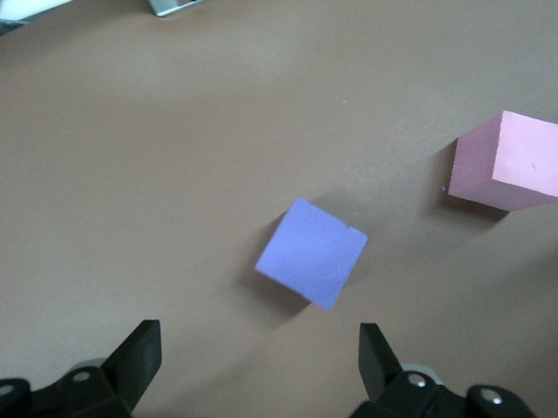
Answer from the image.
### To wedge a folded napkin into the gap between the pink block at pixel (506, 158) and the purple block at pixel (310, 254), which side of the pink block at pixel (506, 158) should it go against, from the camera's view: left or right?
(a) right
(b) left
b

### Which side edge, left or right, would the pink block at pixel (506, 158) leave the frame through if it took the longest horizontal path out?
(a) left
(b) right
a

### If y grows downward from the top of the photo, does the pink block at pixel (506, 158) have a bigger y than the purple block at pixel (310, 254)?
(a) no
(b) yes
a

